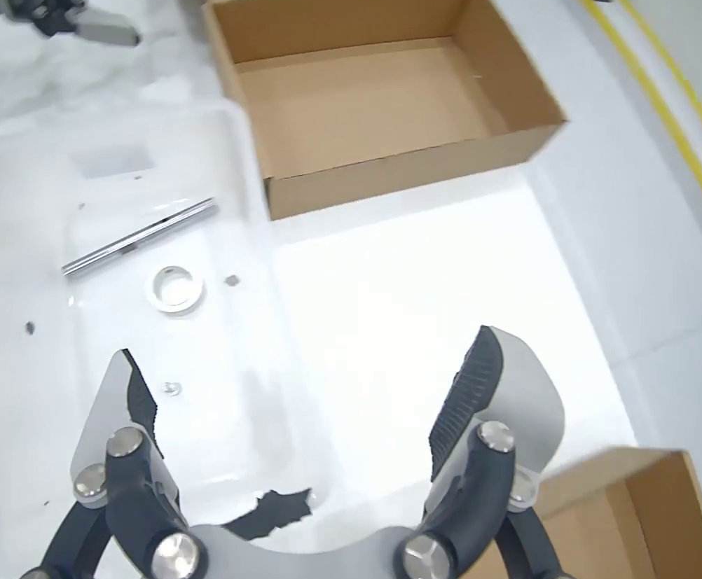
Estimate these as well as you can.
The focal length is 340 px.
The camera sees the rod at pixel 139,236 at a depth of 297 millimetres.
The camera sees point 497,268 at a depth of 375 millimetres.
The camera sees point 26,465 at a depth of 179 millimetres.
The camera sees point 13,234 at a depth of 219 millimetres.
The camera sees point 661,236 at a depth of 1155 millimetres.
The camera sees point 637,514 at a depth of 318 millimetres.
